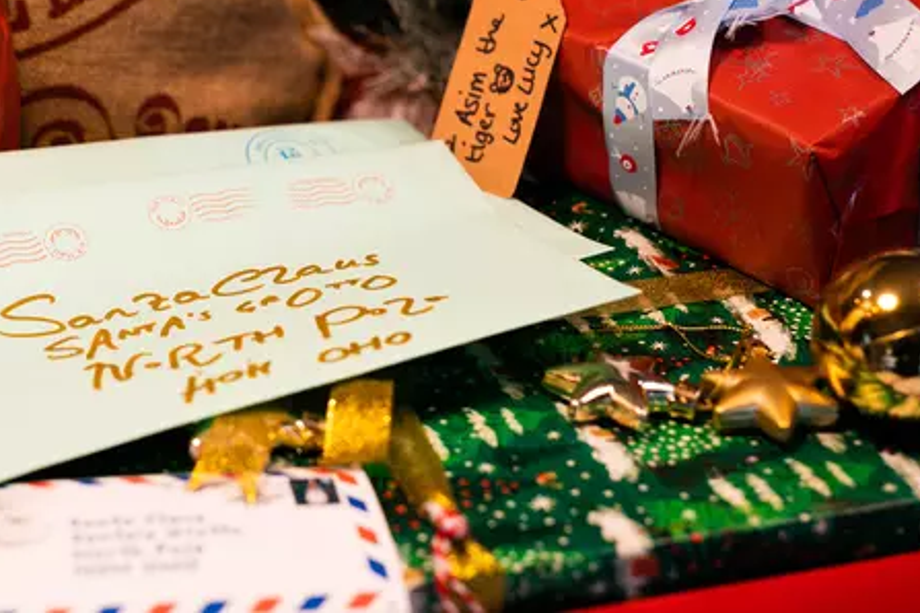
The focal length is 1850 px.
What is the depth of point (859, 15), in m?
0.561
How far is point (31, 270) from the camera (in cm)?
54.6
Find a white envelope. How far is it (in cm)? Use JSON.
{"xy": [202, 297], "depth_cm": 53.8}
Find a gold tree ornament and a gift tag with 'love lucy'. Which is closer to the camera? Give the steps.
Gold tree ornament: at (618, 391), depth ≈ 50.6 cm
Gift tag with 'love lucy': at (501, 79), depth ≈ 62.9 cm
Comparison: 50.6 < 62.9
Closer to the camera: gold tree ornament
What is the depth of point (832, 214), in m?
0.540
